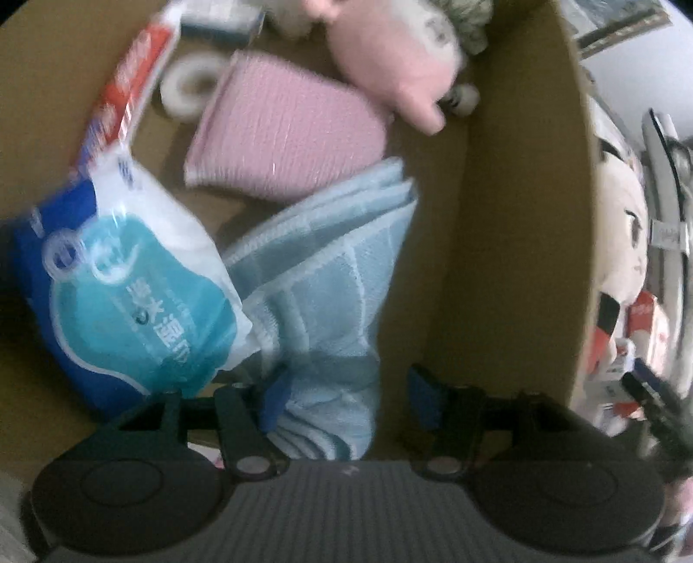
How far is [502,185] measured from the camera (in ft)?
0.58

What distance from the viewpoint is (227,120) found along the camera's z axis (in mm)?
136

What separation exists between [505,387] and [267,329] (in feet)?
0.39

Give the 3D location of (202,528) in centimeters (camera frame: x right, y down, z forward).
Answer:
(-2.7, 4.3, 4.4)

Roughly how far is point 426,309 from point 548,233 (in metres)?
0.09

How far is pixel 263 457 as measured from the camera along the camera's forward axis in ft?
0.21

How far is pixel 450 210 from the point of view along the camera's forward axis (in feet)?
0.70

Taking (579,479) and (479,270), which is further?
(479,270)

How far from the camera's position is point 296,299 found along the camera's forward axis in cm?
13.8

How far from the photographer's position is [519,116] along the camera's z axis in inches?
6.73

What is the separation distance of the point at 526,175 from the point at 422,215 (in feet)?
0.24

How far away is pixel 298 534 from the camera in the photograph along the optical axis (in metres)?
0.05

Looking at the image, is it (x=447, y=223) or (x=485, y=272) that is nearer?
(x=485, y=272)

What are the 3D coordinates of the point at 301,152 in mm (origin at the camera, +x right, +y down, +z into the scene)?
(-24, -75, 156)

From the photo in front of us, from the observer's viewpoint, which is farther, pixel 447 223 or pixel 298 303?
pixel 447 223

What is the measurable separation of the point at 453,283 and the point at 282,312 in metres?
0.11

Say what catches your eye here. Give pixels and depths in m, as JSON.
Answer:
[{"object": "cardboard box", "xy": [511, 242], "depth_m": 0.164}, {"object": "blue towel", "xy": [329, 277], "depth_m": 0.137}]

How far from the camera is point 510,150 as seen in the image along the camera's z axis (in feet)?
0.57
